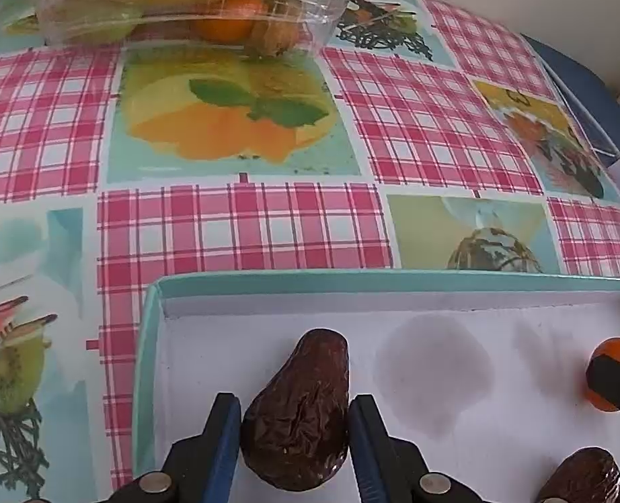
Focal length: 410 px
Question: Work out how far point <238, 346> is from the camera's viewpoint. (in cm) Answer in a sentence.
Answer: The z-distance from the camera to point <238, 346> is 14.1 cm.

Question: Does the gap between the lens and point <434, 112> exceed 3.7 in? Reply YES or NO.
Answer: YES.

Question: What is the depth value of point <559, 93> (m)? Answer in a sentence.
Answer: The range from the camera to point <559, 93> is 0.331 m.

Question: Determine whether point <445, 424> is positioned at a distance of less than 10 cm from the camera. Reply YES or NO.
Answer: NO.

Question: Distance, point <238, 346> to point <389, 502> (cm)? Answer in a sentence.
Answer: Going straight from point <238, 346> to point <389, 502> covers 8.5 cm.

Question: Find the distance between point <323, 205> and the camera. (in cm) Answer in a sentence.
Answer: From the viewpoint of this photo, point <323, 205> is 17.5 cm away.

